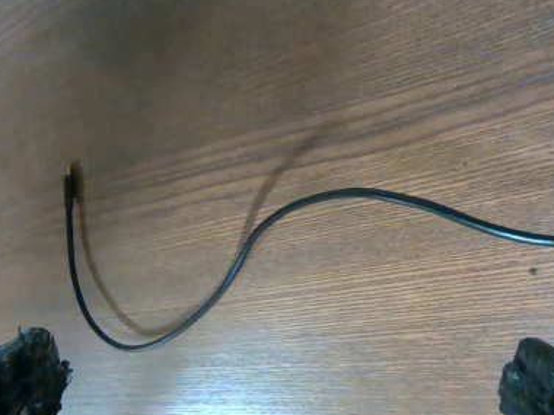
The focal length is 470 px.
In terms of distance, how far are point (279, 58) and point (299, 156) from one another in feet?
0.198

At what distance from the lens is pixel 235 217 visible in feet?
1.008

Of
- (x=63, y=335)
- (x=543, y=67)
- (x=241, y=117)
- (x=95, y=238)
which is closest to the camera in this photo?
(x=543, y=67)

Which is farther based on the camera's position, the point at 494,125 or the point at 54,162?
the point at 54,162

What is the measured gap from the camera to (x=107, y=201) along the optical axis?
358 mm

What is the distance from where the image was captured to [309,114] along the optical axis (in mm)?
276

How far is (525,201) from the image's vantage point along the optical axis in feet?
0.752

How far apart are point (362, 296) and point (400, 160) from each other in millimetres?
81

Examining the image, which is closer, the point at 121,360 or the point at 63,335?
the point at 121,360

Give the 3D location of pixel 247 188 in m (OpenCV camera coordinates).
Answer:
(-0.019, -0.012, 0.301)

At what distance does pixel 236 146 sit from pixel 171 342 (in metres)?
0.150

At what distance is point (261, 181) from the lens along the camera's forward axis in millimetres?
295

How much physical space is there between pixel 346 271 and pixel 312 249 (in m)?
0.024

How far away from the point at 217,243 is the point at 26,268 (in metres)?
0.199

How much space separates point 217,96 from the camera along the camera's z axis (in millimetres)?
304

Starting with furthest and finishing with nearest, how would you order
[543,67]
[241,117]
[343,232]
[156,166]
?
[156,166] > [241,117] > [343,232] > [543,67]

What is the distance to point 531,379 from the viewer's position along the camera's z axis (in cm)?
8.8

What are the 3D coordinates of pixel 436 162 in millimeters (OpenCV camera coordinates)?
(84, -24, 246)

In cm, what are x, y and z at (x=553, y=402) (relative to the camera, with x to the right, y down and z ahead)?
(4.7, 3.3, 8.1)

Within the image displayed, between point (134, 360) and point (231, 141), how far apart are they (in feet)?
0.605

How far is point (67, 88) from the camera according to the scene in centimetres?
36.5

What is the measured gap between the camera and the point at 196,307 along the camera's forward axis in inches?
12.98

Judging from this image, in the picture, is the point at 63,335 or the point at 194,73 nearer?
the point at 194,73
